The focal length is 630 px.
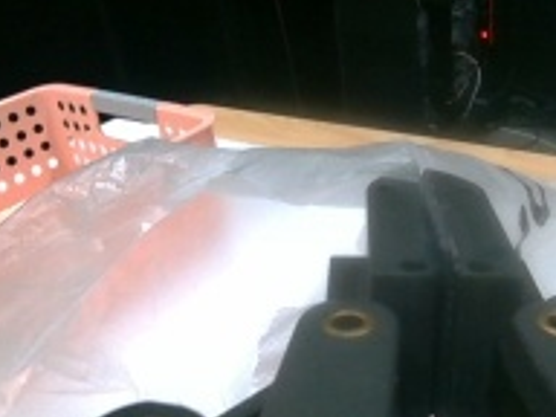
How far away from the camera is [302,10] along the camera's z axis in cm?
143.3

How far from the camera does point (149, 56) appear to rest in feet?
4.752

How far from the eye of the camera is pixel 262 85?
1559 millimetres

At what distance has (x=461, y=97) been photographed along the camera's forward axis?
1.869 m

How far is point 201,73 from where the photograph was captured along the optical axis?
1559 millimetres

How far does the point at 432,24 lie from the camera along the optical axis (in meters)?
1.770

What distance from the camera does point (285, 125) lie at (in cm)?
62.8

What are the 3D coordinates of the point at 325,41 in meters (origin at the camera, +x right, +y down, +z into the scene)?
(0.113, -0.382, 1.438)

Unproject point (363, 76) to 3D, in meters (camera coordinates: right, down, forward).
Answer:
(0.212, -0.323, 1.528)

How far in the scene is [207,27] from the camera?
58.21 inches

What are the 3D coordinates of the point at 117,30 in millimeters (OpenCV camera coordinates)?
(-330, -375, 1379)

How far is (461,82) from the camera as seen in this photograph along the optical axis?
1.874 m
